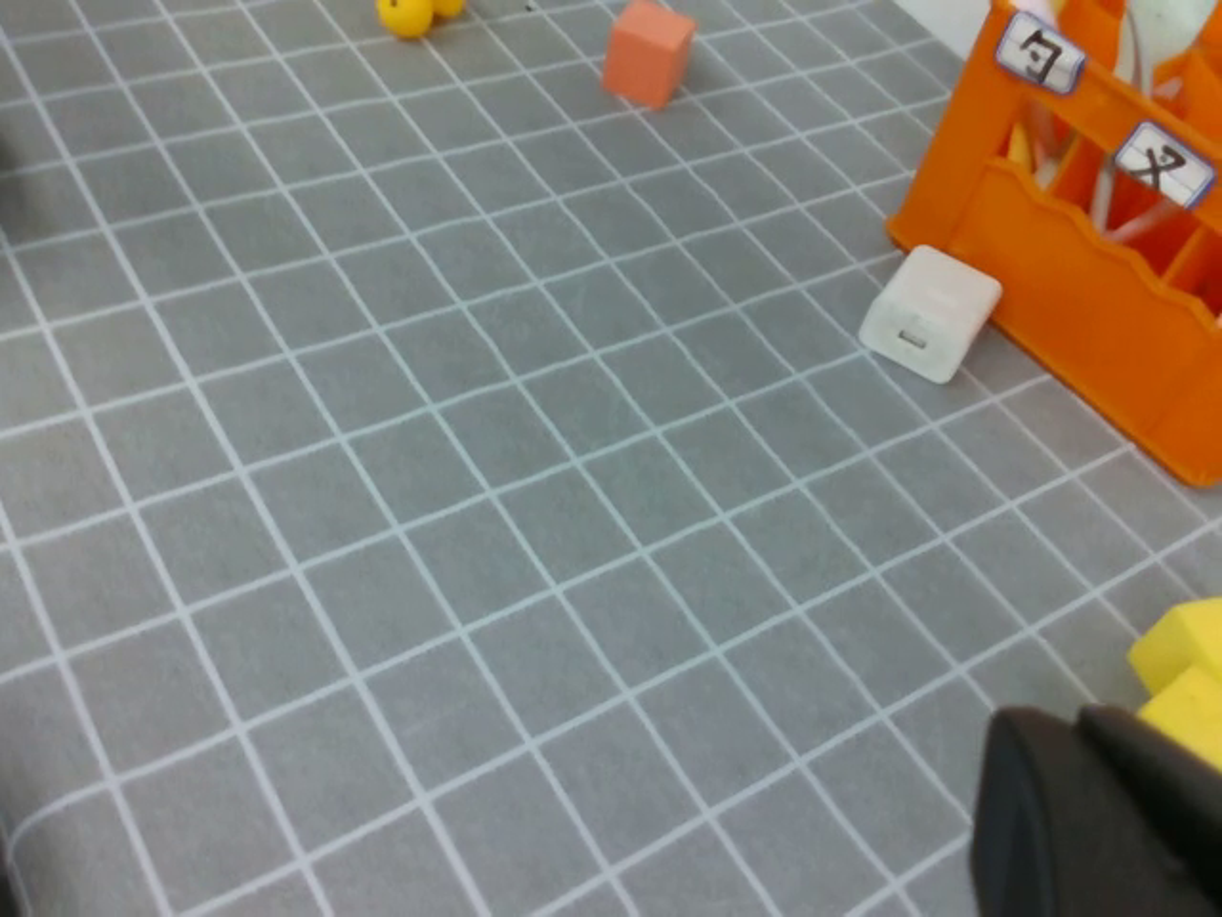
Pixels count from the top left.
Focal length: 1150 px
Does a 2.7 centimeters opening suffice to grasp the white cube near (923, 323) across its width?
No
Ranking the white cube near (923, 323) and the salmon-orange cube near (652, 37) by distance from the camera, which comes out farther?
salmon-orange cube
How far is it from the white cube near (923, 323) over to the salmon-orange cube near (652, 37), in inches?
8.7
